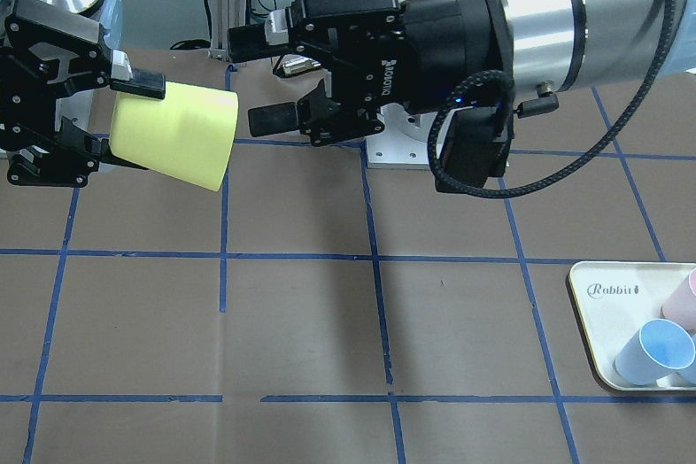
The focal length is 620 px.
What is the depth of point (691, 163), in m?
1.115
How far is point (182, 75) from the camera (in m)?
1.169
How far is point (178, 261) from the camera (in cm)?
95.7
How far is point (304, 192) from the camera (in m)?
1.041
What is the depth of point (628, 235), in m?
1.033
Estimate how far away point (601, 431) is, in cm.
85.8
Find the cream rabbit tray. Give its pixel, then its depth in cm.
(613, 300), 95.4 cm
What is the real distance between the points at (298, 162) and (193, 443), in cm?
52.4
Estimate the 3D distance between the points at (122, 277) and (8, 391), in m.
0.232
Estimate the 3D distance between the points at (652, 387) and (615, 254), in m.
0.235
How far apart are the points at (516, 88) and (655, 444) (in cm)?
66.4
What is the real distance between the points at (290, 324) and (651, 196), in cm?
69.7
